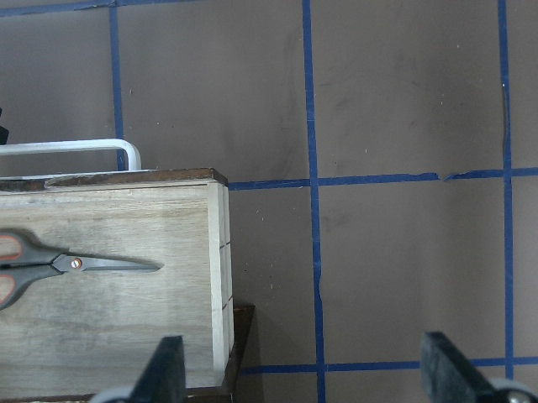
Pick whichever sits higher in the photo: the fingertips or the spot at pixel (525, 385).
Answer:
The fingertips.
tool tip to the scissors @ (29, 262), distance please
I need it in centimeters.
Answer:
32.7 centimeters.
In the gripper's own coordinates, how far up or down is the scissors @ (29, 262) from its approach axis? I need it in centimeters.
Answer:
Down: 2.2 centimeters.
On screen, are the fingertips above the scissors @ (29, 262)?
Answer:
No.
